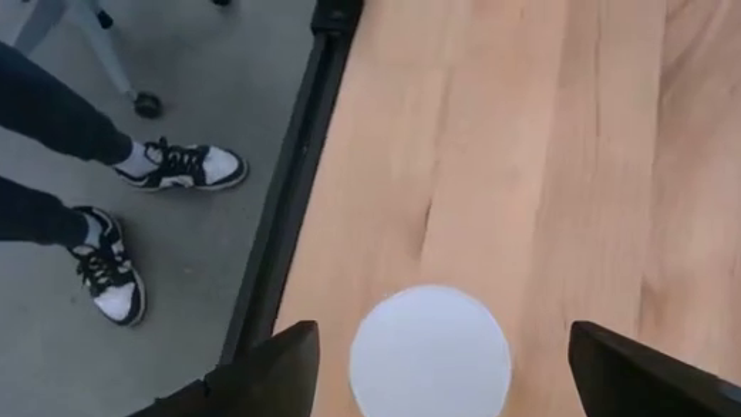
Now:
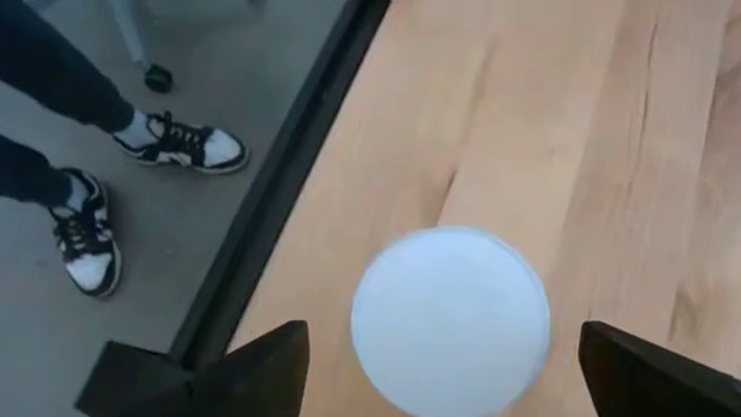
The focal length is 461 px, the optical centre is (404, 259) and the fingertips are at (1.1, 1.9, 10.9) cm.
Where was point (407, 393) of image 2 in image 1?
out of view
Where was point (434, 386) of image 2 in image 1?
out of view
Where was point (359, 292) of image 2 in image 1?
[356, 339]
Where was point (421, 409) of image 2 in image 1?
out of view
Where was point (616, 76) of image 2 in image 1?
[566, 91]
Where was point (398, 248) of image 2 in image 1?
[385, 306]
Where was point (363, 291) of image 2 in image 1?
[359, 342]
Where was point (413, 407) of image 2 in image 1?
out of view
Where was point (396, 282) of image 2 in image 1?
[383, 341]
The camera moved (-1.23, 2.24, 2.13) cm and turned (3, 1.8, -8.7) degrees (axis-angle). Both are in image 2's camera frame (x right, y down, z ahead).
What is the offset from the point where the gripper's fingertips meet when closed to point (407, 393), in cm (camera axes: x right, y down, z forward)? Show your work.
Same point in image 1: out of view, so can't triangulate
Depth ≈ 9.8 cm
Right of the camera = (x - centre x) · depth / focal length = (407 - 404) · 9.8 / 461 = 0.1 cm
Down from the camera = (y - centre y) · depth / focal length = (393 - 259) · 9.8 / 461 = 2.8 cm
From the fingertips = (right, down, depth) - fingertips = (0.1, 2.8, 9.8) - (1.1, 1.9, 10.9) = (-1.0, 0.9, -1.1) cm
Between the fingers? yes
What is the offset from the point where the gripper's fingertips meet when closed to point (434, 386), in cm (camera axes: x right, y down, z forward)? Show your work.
Same point in image 1: out of view, so can't triangulate
Depth ≈ 9.8 cm
Right of the camera = (x - centre x) · depth / focal length = (434 - 404) · 9.8 / 461 = 0.6 cm
Down from the camera = (y - centre y) · depth / focal length = (386 - 259) · 9.8 / 461 = 2.7 cm
From the fingertips = (right, down, depth) - fingertips = (0.6, 2.7, 9.8) - (1.1, 1.9, 10.9) = (-0.5, 0.8, -1.1) cm
Between the fingers? yes
